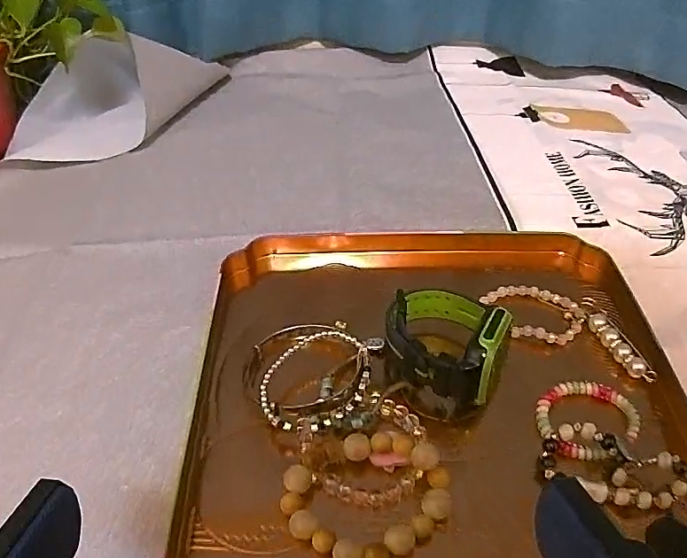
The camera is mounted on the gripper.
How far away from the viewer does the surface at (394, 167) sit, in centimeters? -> 46.3 cm
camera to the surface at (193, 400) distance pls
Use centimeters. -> 25.2 cm
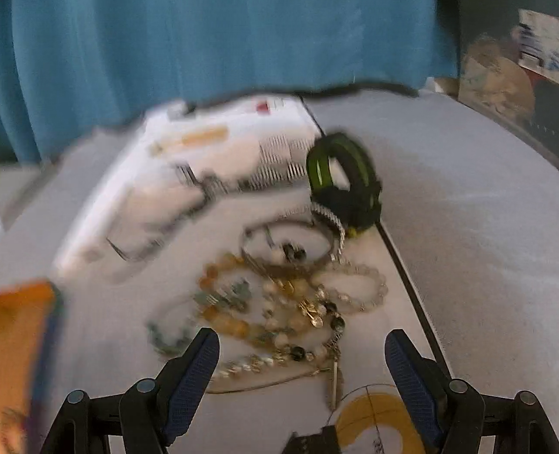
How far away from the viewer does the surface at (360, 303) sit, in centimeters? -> 14.4 cm
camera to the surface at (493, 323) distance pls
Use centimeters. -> 11.7 cm
